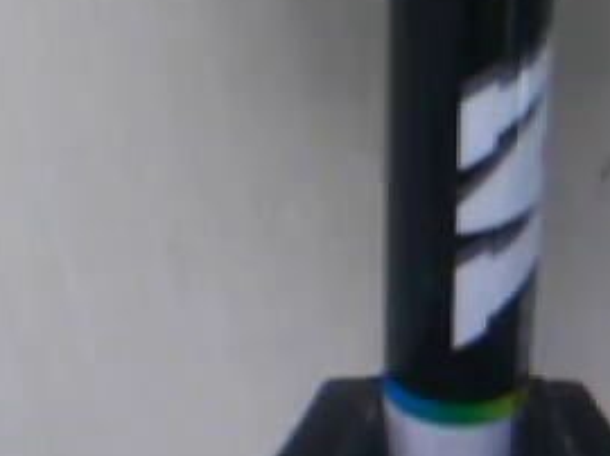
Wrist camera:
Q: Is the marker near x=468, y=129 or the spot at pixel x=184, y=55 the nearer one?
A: The marker near x=468, y=129
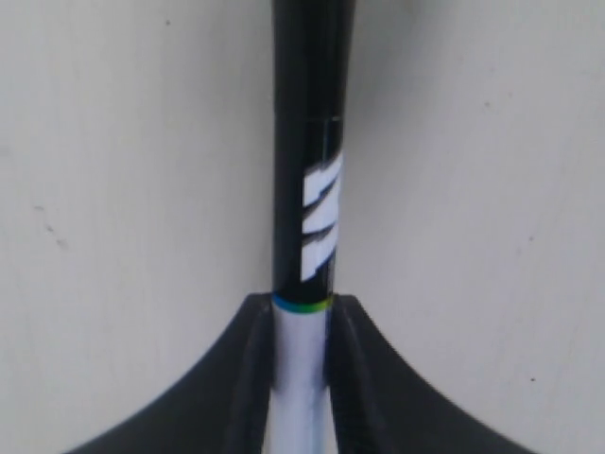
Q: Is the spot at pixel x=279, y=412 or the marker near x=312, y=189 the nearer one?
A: The marker near x=312, y=189
